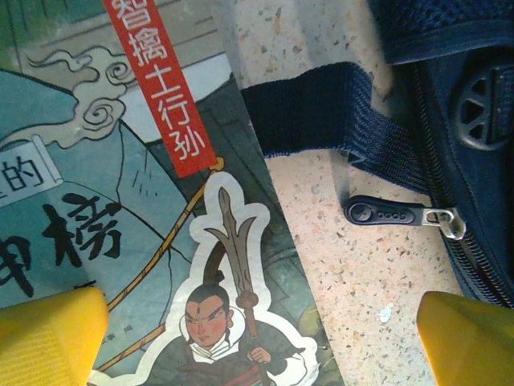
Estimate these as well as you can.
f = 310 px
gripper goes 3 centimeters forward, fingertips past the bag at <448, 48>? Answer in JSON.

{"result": false}

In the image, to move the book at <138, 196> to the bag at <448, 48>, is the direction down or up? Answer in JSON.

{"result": "up"}

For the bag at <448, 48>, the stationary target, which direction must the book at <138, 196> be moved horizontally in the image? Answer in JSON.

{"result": "right"}

